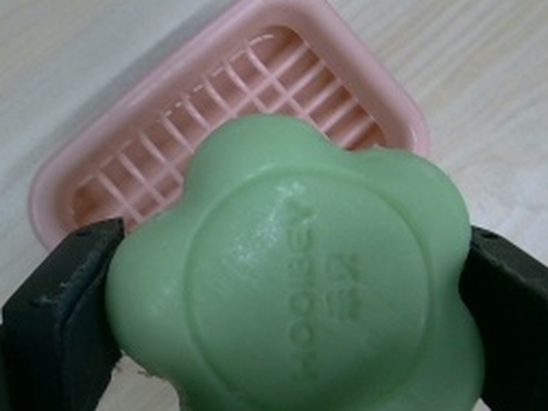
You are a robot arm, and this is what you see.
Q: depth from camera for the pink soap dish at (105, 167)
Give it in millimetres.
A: It's about 159 mm away.
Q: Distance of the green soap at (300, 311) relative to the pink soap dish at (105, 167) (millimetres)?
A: Around 109 mm, point to point.
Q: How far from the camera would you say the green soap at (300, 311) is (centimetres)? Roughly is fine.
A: 7 cm.
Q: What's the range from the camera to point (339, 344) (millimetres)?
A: Maybe 75 mm.
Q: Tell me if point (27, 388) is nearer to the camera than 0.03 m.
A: no
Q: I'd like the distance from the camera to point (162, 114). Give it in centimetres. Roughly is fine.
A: Roughly 17 cm from the viewpoint.
